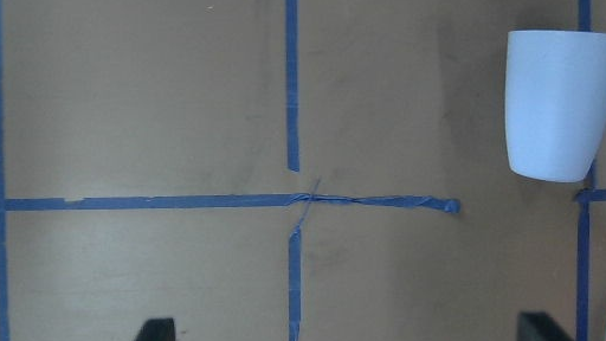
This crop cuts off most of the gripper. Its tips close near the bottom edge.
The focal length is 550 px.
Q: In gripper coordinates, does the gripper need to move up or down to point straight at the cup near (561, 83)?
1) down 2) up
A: 2
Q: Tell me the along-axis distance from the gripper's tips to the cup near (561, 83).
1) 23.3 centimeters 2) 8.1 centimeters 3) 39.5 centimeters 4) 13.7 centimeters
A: 1
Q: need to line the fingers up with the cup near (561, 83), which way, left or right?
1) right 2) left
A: 1
